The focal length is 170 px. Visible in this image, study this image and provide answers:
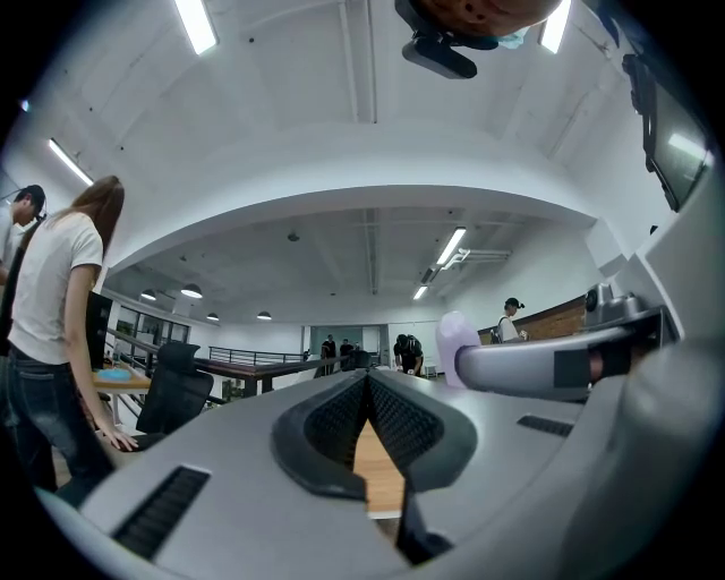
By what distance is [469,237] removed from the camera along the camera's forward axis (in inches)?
109.97

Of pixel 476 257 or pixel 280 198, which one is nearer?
pixel 280 198

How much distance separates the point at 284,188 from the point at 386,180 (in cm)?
74.0

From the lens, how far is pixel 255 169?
1.255 meters

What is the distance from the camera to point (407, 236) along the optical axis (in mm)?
2991

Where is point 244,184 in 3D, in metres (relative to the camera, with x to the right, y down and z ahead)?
(-1.053, -0.914, 1.186)

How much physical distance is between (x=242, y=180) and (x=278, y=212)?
1.967ft

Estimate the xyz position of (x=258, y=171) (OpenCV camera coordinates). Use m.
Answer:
(-0.953, -1.058, 1.232)

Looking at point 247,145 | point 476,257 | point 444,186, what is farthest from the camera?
point 476,257

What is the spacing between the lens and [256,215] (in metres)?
1.156

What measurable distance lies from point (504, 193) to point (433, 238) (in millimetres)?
2018

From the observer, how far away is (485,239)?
281.3 cm

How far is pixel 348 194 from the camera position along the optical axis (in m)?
1.081

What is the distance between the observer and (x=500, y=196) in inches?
41.26

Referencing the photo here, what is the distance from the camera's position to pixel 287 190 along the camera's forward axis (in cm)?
107.8

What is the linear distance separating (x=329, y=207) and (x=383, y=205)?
0.400 meters

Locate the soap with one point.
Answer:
(458, 340)

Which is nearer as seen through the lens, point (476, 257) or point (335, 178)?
point (335, 178)
